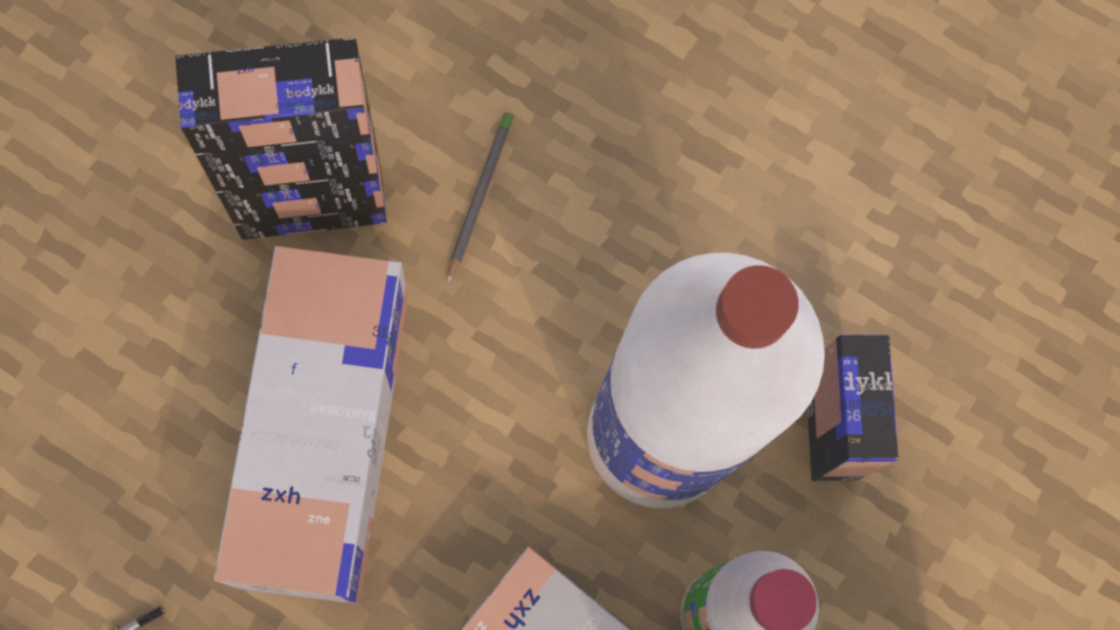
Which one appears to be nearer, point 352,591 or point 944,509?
point 352,591

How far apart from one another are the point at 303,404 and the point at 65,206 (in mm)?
224

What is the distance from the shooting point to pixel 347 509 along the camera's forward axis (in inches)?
29.20

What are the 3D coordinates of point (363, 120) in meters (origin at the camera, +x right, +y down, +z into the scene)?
(-0.099, -0.098, 0.701)

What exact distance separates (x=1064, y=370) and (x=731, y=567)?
292 mm

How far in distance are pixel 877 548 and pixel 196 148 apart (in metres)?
0.453

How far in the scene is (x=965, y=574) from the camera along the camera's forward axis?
0.829 m

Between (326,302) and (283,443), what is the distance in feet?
0.266

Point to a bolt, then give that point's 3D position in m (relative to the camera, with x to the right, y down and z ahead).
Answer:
(142,619), at (-0.237, 0.173, 0.789)

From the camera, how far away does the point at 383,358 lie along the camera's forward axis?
763 mm

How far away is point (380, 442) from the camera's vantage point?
0.795m

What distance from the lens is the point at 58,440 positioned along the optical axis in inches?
32.21

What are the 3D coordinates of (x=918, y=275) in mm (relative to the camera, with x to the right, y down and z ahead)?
(225, -25, 874)

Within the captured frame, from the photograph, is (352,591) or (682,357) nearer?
(682,357)

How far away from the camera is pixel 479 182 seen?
86.8cm

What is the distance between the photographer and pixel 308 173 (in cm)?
76.2

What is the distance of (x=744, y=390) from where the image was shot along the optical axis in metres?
0.575

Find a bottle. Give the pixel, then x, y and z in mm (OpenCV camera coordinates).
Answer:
[703, 378], at (60, 26, 576)

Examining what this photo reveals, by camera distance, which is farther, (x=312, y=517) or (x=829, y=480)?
(x=829, y=480)
